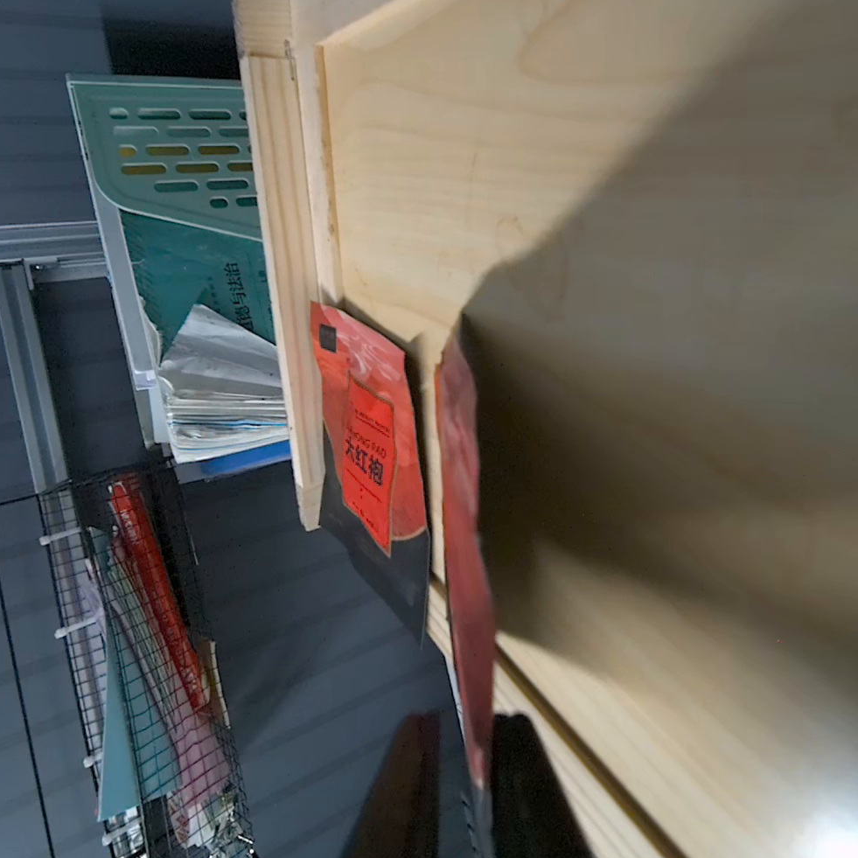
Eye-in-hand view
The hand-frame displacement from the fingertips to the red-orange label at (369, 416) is 34 mm left, 1 mm up and 106 mm forward.
